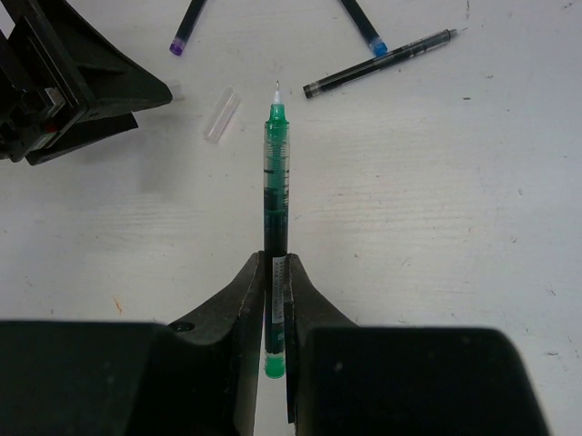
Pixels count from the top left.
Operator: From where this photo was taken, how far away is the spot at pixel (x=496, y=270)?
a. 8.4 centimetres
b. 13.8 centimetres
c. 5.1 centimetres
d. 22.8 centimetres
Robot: d.
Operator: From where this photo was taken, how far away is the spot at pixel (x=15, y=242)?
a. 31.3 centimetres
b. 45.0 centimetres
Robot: a.
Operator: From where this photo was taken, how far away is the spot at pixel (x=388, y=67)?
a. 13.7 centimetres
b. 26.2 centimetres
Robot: b.
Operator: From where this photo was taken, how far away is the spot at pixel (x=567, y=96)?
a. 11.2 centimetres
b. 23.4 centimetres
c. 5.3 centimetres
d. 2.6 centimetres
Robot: b.
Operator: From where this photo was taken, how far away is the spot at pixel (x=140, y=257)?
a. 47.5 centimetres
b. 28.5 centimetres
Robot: b.
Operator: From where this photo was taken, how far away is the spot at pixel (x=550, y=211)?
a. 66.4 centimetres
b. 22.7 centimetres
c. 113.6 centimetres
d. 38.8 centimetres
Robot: b.
